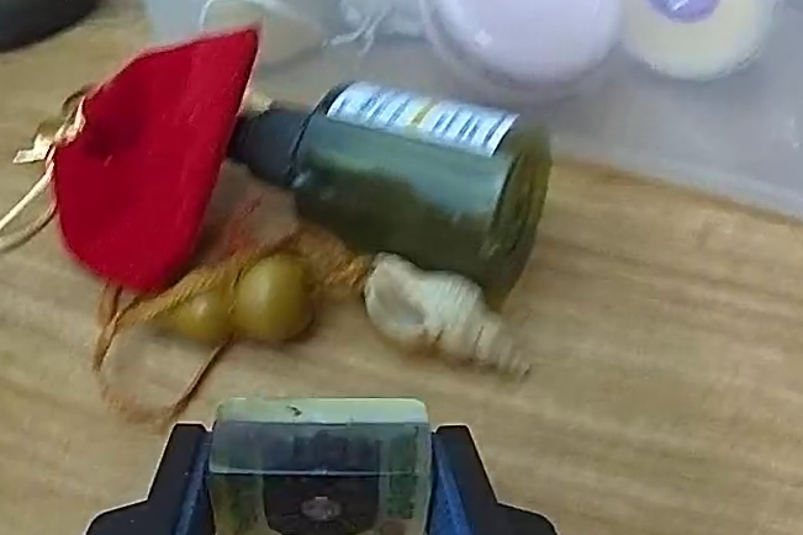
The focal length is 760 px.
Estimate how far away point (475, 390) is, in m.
0.161
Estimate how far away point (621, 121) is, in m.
0.195
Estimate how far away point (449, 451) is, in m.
0.109
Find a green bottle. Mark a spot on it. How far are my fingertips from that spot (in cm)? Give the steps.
Where the fingertips would meet: pixel (320, 474), depth ≈ 12.9 cm
Green bottle: pixel (424, 181), depth ≈ 16.3 cm
Forward = object depth − fingertip depth = 16.3 − 12.9 = 3.4 cm
Right of the fingertips ≈ 2.3 cm
Down from the fingertips ≈ -5.4 cm
Total distance = √(forward² + right² + down²) = √(3.4² + 2.3² + (-5.4)²) = 6.8 cm
